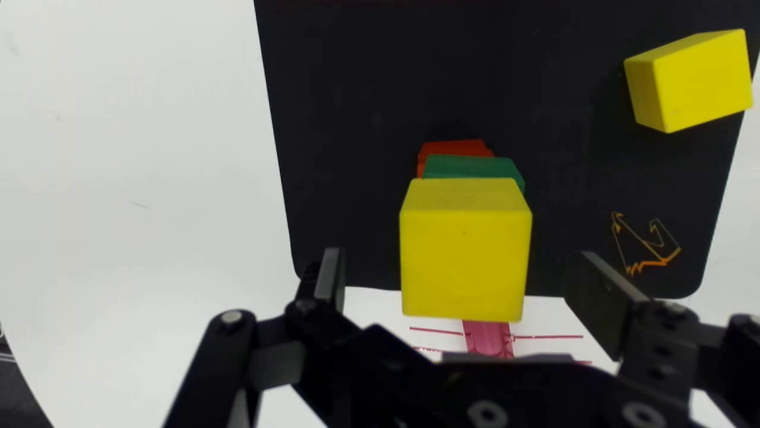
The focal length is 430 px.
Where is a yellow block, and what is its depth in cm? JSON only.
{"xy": [465, 217], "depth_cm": 16.5}
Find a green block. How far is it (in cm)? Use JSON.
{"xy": [447, 165], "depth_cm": 25.0}
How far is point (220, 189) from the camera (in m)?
0.430
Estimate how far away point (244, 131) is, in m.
0.402
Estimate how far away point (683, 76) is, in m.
0.270
